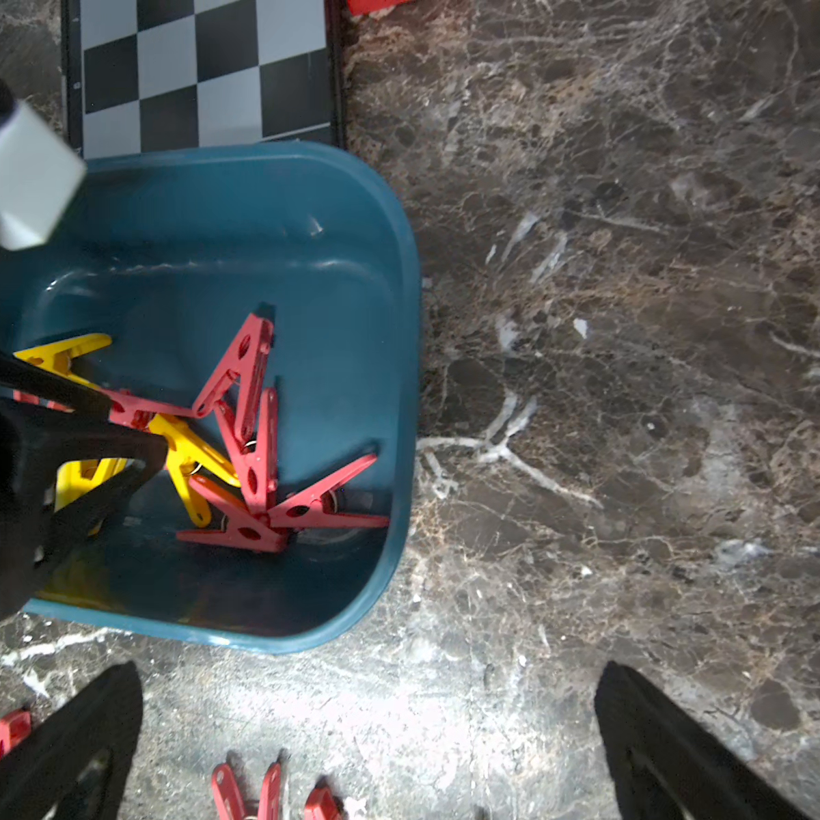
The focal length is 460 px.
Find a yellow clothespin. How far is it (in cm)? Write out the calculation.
Pixel: (188, 448)
Endpoints: (169, 476), (218, 452)
Size in pixels = sqrt((218 - 169)^2 + (476 - 452)^2) = 55 px
Real size: about 2.6 cm
Distance = focal length * real size / size in pixels = 460 * 2.6 / 55 = 21.7 cm
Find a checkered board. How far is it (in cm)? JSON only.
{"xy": [183, 72], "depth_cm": 21.7}
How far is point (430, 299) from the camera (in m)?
0.215
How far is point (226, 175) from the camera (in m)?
0.173
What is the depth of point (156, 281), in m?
0.245
